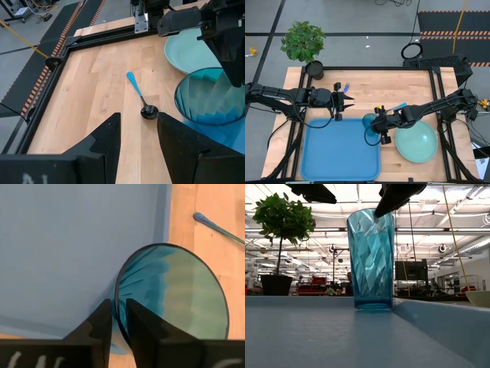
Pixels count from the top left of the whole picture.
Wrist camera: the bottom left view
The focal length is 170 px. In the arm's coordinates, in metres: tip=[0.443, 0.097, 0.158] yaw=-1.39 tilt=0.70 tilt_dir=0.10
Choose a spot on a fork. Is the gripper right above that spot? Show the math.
Fork: at (226, 232)
Spot straight below the gripper: (101, 321)
Gap right in the image ~ 0.246 m
Gap up in the image ~ 0.172 m
Image right, in the arm's axes = (cos(yaw), sin(yaw)) = (cos(-1.39), sin(-1.39)) = (0.180, -0.984)
Image up, in the arm's axes = (-sin(yaw), cos(yaw)) = (0.984, 0.180)
Move = gap right * image right + gap up * image up = 0.246 * (0.180, -0.984) + 0.172 * (0.984, 0.180) = (0.214, -0.211) m
New position = tip + move = (0.443, 0.097) + (0.214, -0.211) = (0.657, -0.114) m
Distance to move = sqrt(0.214**2 + (-0.211)**2) = 0.301 m
Lined up (within 0.02 m)? 0.301 >= 0.02, so no
